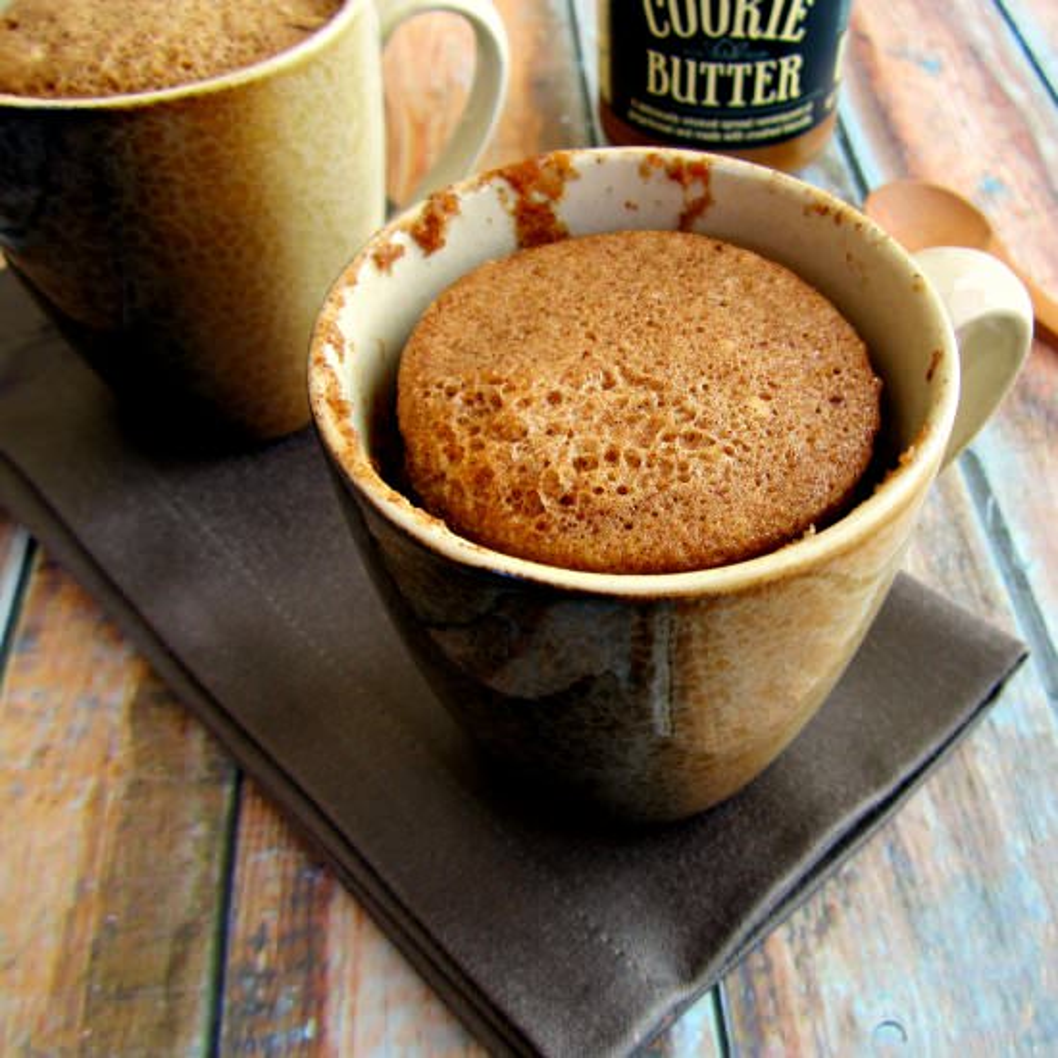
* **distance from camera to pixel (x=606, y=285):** 0.29 m
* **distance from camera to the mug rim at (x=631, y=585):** 0.24 m
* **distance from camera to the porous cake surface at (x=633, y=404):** 0.27 m
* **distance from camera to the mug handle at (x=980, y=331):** 0.28 m
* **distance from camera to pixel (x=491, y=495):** 0.26 m
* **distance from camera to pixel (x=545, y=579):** 0.24 m
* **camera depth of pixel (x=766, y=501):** 0.26 m
